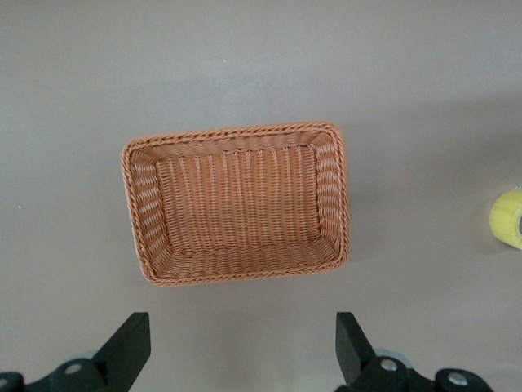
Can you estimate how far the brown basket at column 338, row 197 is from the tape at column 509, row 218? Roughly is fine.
31 cm
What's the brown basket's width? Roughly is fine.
24 cm
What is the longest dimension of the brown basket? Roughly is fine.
34 cm
